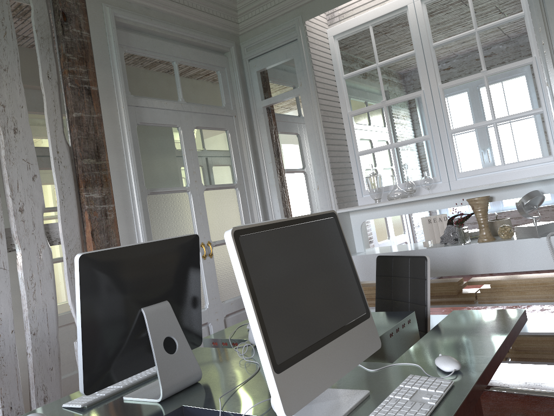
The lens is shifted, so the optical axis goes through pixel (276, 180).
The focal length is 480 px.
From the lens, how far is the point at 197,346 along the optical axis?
176cm

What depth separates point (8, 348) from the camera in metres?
2.25

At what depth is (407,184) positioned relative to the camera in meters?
3.41

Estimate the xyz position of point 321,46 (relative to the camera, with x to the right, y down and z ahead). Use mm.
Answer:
(349, -1062, 3792)

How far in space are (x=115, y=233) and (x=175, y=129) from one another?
0.92 metres

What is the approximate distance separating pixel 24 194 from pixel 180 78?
1.46 meters

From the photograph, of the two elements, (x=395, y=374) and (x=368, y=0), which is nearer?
(x=395, y=374)

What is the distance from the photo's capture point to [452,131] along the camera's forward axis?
3.37 m

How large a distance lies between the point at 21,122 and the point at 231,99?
1.72m

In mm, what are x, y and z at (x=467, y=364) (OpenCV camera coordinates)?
(530, 510, 1332)

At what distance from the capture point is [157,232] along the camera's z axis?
10.1 feet

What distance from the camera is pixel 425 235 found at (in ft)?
11.4

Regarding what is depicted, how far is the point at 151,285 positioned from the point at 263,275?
614 millimetres

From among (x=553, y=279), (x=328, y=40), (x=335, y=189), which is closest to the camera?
(x=553, y=279)

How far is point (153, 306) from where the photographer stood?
1.56 m

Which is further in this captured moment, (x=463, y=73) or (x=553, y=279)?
(x=463, y=73)

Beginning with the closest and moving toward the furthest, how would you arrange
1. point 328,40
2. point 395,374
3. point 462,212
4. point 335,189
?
point 395,374 < point 335,189 < point 328,40 < point 462,212

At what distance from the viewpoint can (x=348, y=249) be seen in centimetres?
143

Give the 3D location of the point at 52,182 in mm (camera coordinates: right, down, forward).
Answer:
(-2358, 11, 5037)

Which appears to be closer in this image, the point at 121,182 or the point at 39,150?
the point at 121,182

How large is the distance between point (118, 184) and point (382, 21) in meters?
2.30

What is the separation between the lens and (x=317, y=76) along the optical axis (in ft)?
12.0

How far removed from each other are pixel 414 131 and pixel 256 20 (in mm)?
1530
